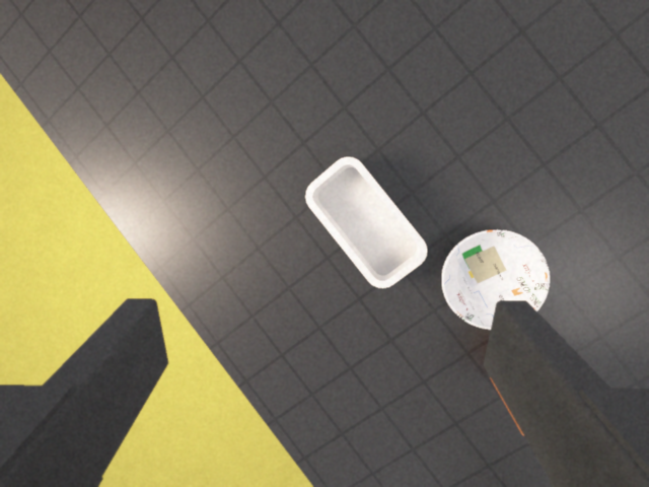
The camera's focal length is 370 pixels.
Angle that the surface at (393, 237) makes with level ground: 0 degrees
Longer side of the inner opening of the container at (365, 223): 118 mm
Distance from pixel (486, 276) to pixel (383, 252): 109 mm
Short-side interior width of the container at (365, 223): 54 mm
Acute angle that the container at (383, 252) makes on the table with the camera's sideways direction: 51 degrees
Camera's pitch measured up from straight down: 12 degrees
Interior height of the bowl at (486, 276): 26 mm
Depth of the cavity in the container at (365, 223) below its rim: 30 mm
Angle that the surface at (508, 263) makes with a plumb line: 89 degrees
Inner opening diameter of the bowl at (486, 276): 96 mm
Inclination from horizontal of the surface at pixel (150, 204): 0 degrees
